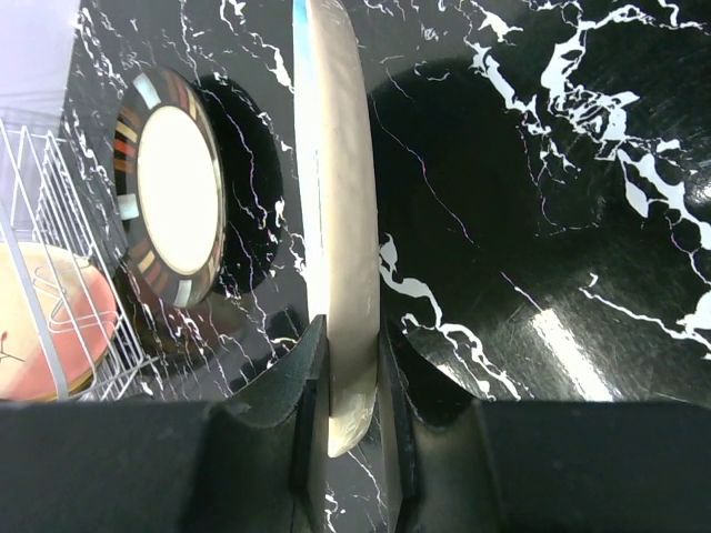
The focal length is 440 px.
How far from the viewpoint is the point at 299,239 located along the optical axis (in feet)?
1.09

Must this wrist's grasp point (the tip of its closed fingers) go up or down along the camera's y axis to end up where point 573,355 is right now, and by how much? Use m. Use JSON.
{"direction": "down", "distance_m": 0.022}

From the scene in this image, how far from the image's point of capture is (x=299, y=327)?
1.149ft

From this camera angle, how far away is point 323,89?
108 millimetres

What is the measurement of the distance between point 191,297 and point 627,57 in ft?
1.22

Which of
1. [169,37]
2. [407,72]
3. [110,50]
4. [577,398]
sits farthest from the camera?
[110,50]

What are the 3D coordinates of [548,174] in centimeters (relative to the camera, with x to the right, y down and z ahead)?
(8.9, -4.6, 20.6)

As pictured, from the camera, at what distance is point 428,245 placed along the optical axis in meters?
0.26

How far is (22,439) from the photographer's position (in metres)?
0.03

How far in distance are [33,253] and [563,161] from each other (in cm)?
59.3

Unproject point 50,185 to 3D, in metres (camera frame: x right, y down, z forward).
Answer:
(-0.510, -0.140, 0.708)

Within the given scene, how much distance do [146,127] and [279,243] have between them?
208 mm

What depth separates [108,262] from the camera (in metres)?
0.61

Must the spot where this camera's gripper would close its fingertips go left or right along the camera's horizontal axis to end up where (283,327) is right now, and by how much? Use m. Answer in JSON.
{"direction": "left", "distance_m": 0.062}

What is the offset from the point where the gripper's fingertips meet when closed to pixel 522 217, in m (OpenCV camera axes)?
(0.083, -0.046, 0.068)

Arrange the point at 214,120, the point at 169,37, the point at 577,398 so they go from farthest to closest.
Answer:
the point at 169,37, the point at 214,120, the point at 577,398

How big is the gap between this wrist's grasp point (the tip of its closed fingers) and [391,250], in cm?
13.2

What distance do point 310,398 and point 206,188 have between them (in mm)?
341

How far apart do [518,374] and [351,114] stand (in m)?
0.18

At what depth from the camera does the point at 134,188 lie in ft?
1.53

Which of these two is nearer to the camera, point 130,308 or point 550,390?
point 550,390

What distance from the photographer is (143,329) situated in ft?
1.86

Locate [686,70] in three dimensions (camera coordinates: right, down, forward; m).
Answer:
(0.126, -0.077, 0.166)

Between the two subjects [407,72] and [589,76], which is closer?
[589,76]

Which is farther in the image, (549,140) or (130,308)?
(130,308)

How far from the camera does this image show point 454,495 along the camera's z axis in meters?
0.04
